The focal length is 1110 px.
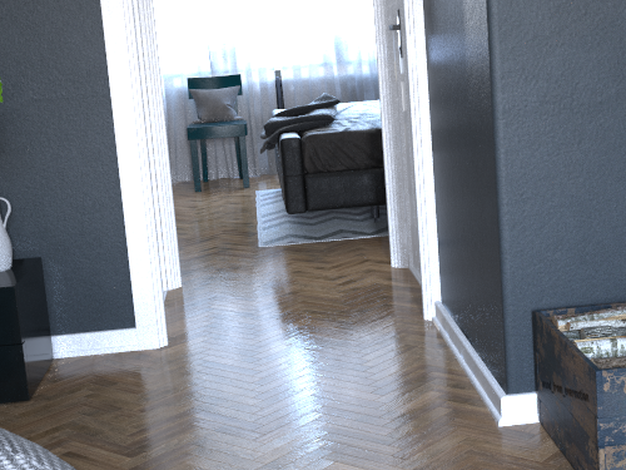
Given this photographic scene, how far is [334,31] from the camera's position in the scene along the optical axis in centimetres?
845

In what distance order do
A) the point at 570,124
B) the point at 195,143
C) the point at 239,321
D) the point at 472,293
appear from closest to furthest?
1. the point at 570,124
2. the point at 472,293
3. the point at 239,321
4. the point at 195,143

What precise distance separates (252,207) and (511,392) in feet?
13.9

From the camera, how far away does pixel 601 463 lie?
2.52m

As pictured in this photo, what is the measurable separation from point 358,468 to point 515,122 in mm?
1004

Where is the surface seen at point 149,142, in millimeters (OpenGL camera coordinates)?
(-711, 405, -4889)

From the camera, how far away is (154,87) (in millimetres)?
4917

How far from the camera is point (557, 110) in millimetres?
2962

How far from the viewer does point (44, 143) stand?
13.2 ft

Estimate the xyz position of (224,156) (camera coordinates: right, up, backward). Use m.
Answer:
(-0.68, 0.61, -8.63)

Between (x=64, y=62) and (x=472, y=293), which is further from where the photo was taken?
(x=64, y=62)

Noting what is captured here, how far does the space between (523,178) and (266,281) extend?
89.1 inches

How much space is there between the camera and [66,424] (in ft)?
11.2

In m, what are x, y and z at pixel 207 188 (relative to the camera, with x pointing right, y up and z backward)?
(-0.77, 0.34, -8.19)

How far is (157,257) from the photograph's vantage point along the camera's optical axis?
4.12 m

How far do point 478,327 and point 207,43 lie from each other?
5434mm

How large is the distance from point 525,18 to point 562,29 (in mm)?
108

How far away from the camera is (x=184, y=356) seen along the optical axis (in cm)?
402

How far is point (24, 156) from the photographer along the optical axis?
4.03 m

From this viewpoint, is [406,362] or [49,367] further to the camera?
[49,367]

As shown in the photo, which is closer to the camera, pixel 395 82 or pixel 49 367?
pixel 49 367

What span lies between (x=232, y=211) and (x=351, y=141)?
4.61 ft

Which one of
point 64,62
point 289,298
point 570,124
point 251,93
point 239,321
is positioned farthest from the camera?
point 251,93
